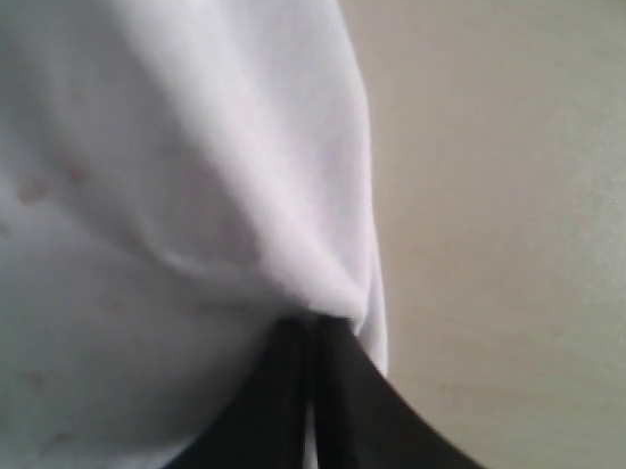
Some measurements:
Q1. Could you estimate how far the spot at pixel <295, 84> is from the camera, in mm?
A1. 107 millimeters

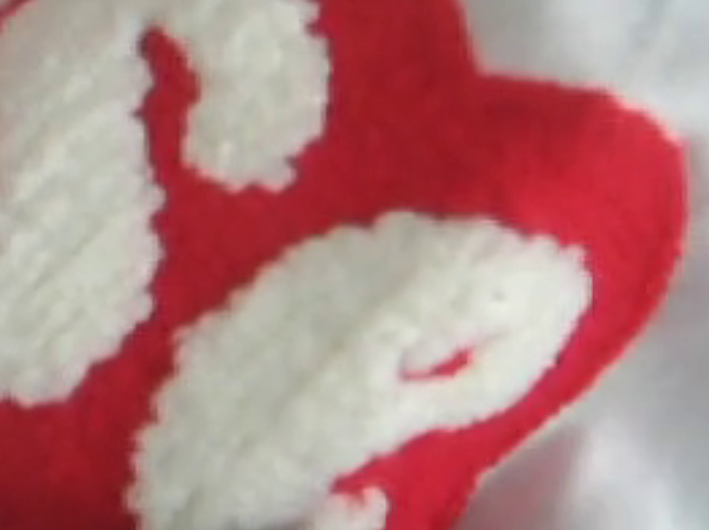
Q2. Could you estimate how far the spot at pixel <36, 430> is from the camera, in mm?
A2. 105 millimeters

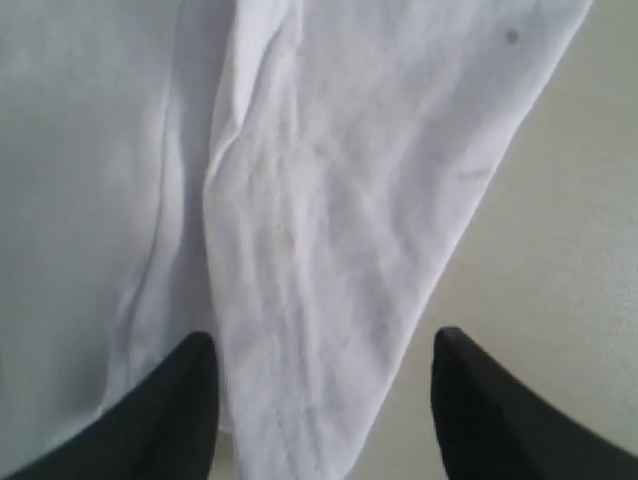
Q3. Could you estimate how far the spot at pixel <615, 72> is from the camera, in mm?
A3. 143 millimeters

